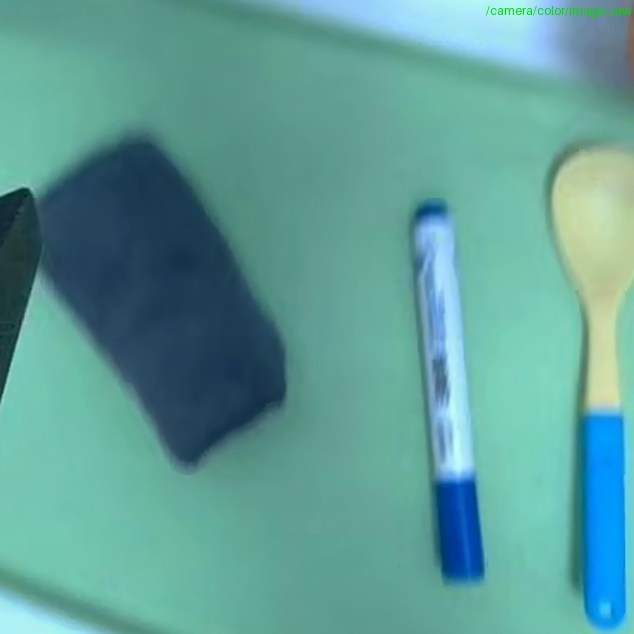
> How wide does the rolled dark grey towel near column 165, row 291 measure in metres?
0.064
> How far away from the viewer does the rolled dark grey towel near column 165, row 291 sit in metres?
0.352
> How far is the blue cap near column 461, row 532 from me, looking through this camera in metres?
0.352
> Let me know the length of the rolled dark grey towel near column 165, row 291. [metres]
0.121
